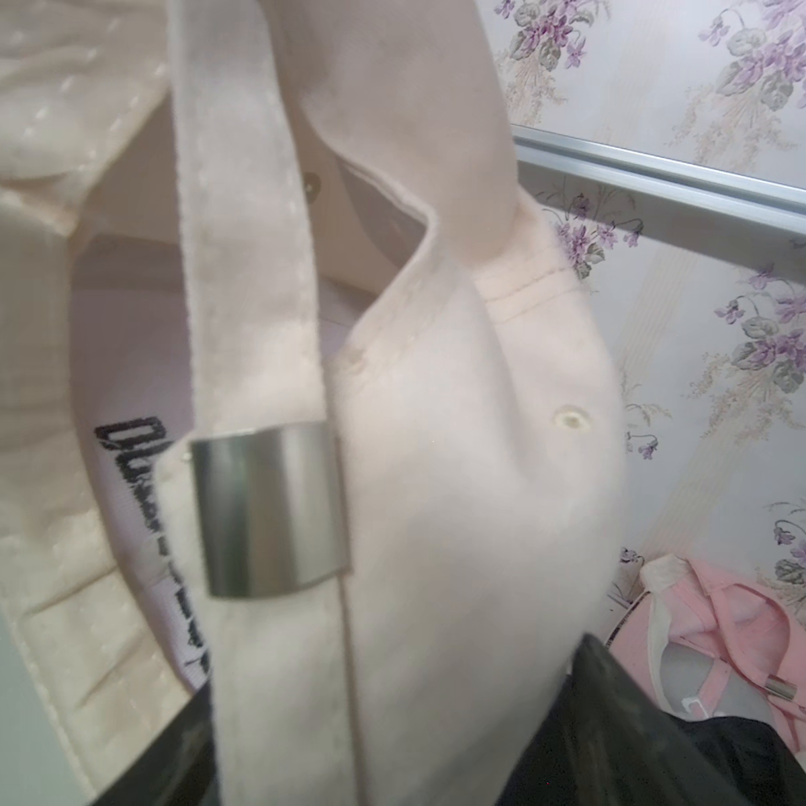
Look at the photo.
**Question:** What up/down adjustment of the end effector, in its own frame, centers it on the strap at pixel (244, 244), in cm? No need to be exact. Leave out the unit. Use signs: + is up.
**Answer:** 8

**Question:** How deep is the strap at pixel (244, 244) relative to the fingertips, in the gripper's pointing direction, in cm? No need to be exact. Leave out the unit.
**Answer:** 1

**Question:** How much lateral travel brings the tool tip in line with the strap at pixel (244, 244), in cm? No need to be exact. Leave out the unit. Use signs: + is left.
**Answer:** 3

